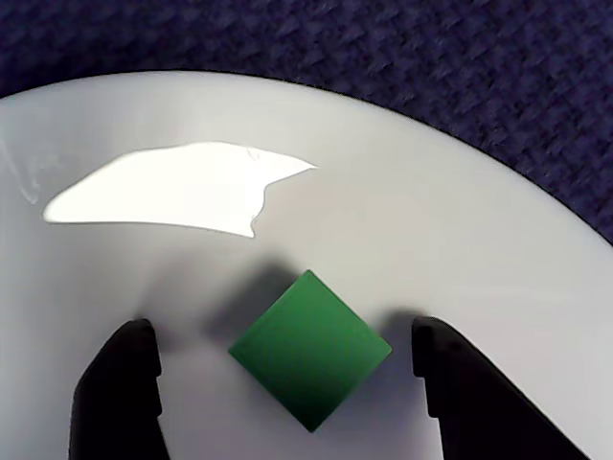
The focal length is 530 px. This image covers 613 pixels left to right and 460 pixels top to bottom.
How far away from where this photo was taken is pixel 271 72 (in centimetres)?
13.7

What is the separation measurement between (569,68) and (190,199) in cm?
11.0

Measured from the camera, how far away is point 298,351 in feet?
0.337

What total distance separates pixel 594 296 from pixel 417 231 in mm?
53

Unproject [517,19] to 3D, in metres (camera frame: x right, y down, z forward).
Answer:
(0.051, -0.061, 0.136)

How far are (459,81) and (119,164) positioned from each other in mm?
92

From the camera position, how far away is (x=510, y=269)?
0.409 ft

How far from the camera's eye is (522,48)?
0.137 m

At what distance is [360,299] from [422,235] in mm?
21

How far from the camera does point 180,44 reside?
12.7 cm

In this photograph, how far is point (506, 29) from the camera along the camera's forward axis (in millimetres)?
137

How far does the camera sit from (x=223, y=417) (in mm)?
114

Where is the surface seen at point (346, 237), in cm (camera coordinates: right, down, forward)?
(0.0, 0.2, 12.4)

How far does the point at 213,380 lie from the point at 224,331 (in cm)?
1.3

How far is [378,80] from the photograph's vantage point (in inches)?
5.53

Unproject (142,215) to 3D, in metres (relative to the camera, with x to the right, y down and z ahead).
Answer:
(-0.047, -0.003, 0.115)

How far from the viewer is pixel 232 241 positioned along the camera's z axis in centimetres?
12.0
